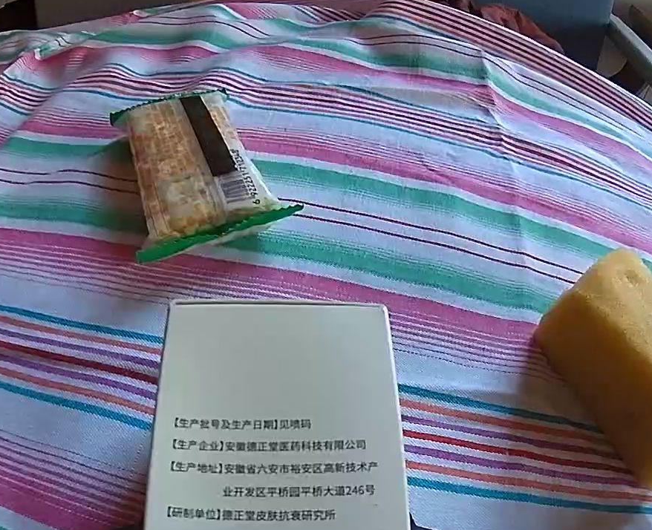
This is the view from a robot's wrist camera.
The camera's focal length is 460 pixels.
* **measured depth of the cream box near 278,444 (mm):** 86
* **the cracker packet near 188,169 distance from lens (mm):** 168
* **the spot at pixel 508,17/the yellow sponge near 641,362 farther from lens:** spot at pixel 508,17
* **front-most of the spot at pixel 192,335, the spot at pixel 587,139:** spot at pixel 192,335
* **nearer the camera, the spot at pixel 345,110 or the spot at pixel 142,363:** spot at pixel 142,363
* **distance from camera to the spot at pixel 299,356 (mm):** 100
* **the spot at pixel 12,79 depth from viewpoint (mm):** 260
